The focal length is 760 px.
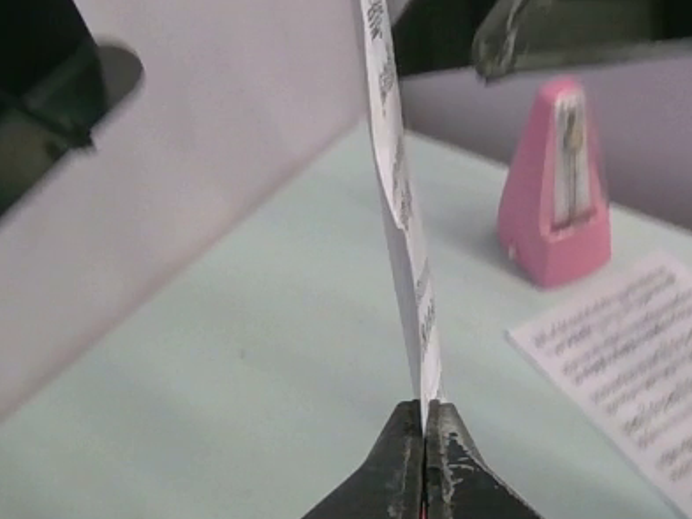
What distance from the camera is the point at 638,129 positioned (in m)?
0.842

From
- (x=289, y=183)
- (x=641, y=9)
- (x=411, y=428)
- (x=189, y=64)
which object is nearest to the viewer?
(x=411, y=428)

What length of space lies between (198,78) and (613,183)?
0.495 m

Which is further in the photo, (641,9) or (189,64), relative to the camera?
(189,64)

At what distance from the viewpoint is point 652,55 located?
24.9 cm

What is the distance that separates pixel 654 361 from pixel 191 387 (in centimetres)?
45.2

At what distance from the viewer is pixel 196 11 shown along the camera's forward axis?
0.788 m

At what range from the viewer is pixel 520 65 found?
237 millimetres

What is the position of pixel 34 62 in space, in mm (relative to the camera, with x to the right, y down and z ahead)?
(-111, -70, 295)

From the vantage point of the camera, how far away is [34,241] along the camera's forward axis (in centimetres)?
73.4

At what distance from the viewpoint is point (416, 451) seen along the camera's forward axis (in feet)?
0.360

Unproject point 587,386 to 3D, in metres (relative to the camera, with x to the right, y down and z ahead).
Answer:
(0.228, 0.119, 0.687)

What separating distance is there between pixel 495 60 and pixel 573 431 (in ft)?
1.636

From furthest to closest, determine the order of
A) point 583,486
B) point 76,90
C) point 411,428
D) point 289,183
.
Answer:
point 289,183, point 583,486, point 76,90, point 411,428

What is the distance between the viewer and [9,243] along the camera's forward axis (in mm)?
715

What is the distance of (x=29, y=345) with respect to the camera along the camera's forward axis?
2.513ft

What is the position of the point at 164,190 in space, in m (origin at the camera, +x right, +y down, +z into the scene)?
(-0.186, -0.070, 0.829)

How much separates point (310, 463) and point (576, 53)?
510mm

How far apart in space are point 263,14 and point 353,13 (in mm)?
149

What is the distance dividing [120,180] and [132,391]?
208mm

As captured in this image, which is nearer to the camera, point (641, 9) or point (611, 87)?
point (641, 9)

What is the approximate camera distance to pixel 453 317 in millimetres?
774
